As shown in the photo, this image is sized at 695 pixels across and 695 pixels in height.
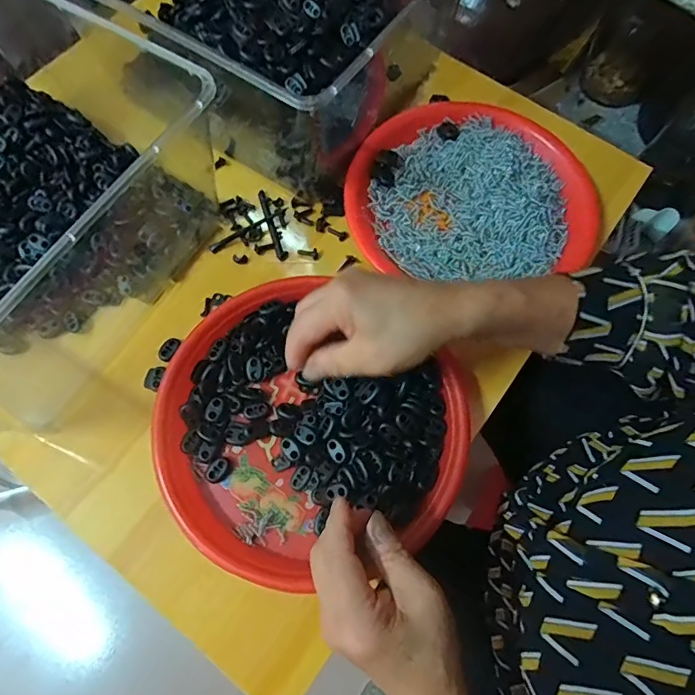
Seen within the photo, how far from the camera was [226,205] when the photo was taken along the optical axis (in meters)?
0.459

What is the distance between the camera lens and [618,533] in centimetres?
25.4

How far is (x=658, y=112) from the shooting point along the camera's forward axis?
1.031m

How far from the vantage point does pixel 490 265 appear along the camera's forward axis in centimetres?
43.3

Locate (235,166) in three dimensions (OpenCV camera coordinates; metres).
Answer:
(-0.112, -0.183, 0.480)

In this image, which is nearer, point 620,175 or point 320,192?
point 320,192

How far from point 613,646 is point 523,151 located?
1.368 feet

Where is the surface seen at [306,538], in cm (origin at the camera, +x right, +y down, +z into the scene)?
(-3.1, 14.5, 36.1)

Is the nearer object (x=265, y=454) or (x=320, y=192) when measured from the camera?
(x=265, y=454)

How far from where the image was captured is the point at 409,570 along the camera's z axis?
0.279 metres

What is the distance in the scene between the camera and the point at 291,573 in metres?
0.336

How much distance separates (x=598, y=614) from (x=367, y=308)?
0.202m

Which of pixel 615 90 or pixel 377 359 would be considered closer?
pixel 377 359

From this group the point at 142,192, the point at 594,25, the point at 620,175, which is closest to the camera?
the point at 142,192

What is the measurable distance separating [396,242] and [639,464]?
269 millimetres

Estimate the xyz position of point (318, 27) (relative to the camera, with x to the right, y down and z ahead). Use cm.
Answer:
(-2.7, -30.3, 45.1)

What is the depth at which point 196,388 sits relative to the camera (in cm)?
38.7

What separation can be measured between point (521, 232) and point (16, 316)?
45.2cm

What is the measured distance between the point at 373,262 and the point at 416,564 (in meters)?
0.246

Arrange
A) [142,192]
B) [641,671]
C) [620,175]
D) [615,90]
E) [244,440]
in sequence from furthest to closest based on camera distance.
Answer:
[615,90] > [620,175] > [142,192] > [244,440] > [641,671]

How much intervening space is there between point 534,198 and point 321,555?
36.0 centimetres

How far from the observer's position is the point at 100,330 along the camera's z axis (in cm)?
41.5

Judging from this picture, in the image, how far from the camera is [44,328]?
1.347ft
